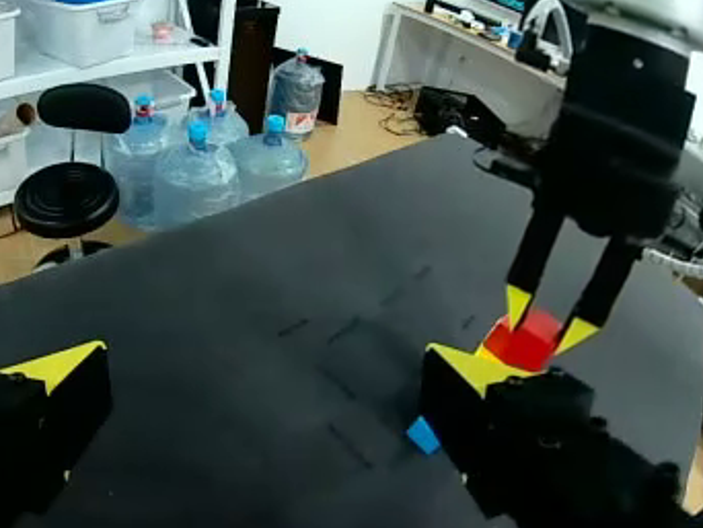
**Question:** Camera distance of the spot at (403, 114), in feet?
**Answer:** About 9.0 ft.

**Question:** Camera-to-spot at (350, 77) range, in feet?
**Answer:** About 8.6 ft.

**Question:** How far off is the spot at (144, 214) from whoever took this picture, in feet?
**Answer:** About 4.4 ft.

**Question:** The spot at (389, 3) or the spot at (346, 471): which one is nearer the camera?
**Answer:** The spot at (346, 471).

